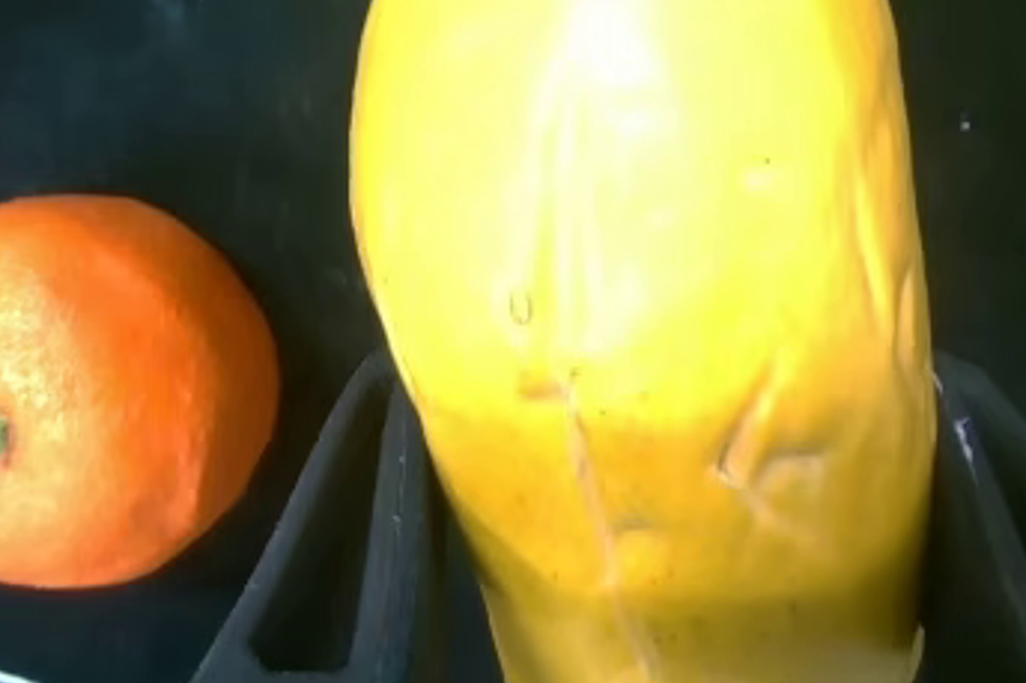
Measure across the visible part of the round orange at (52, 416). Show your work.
Actual size ≈ 7.0 cm
Endpoints: (52, 195), (52, 589)
Apparent size = 589 − 195 = 394 px
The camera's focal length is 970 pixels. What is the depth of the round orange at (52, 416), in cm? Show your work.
Distance = focal length × actual size / apparent size = 970 × 7.0 / 394 = 17.2 cm
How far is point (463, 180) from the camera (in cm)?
9.3
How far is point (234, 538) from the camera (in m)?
0.224
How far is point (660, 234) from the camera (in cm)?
8.8
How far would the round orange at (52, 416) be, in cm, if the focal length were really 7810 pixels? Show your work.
Distance = focal length × actual size / apparent size = 7810 × 7.0 / 394 = 138.8 cm
